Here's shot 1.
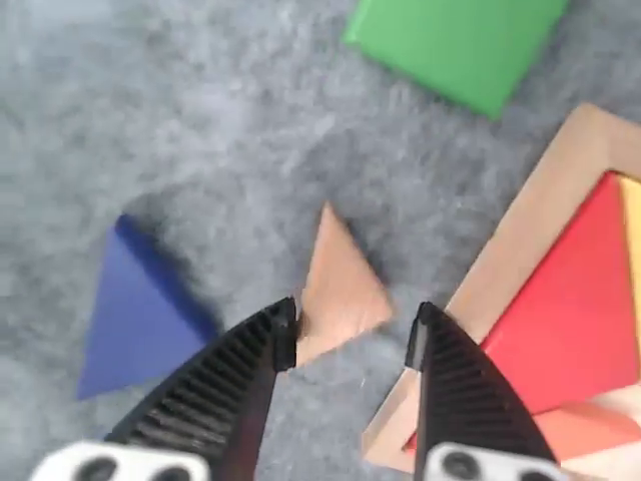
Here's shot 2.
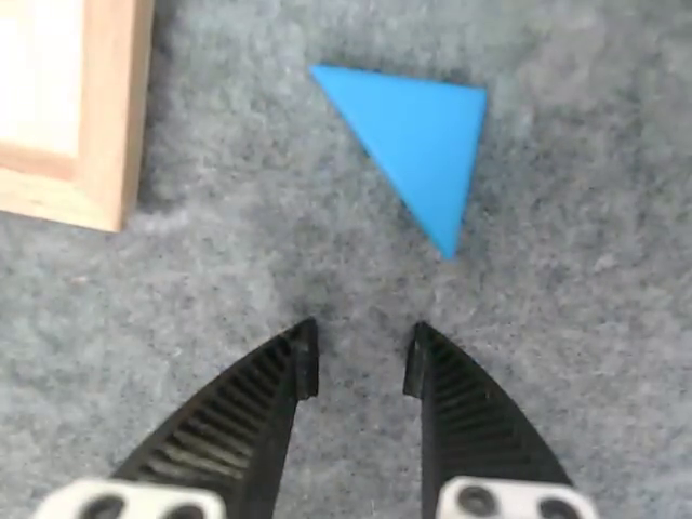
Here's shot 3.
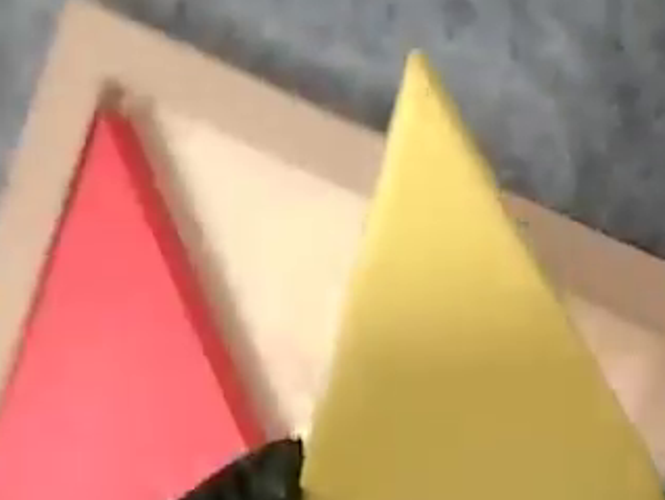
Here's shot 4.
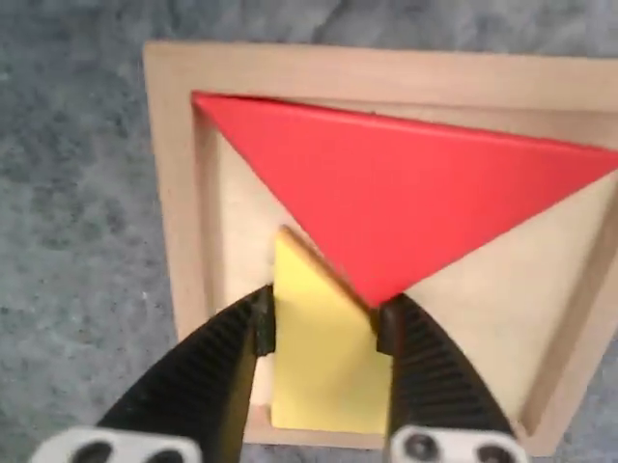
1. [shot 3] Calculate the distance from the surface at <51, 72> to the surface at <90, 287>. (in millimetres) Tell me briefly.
Around 36mm, point to point.
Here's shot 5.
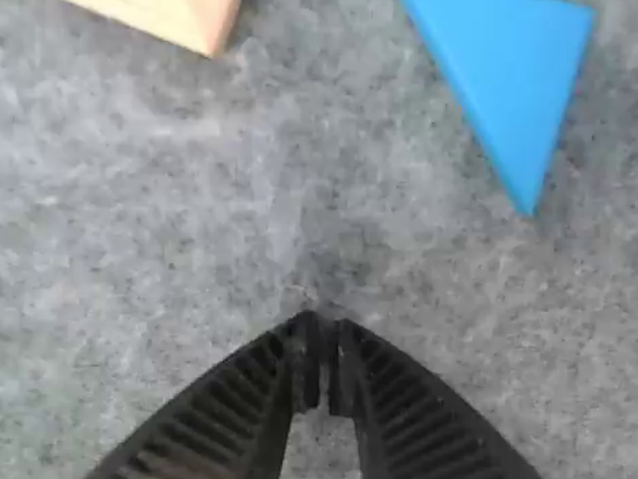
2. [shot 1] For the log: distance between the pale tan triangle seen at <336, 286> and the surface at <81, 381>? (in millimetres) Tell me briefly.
~78mm
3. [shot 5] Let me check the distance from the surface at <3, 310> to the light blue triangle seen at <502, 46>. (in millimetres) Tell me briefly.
They're about 100mm apart.
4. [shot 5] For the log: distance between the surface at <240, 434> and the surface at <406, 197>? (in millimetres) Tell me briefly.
About 49mm apart.
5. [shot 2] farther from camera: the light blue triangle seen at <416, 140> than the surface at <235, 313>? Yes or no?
no
